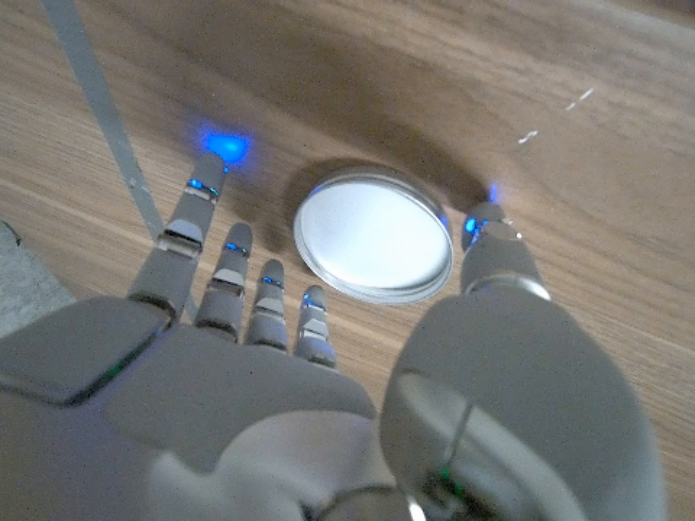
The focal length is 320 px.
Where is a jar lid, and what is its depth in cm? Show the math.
Pixel: (372, 236)
Edge pixels: (305, 200), (449, 277)
Span in pixels = √((449 - 305)² + (277 - 200)²) = 163 px
Real span ≈ 8.1 cm
Distance = focal length · real span / span in pixels = 320 · 8.1 / 163 = 15.9 cm
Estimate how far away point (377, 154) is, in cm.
13.7
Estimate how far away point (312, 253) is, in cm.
18.8
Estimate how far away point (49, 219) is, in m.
0.295
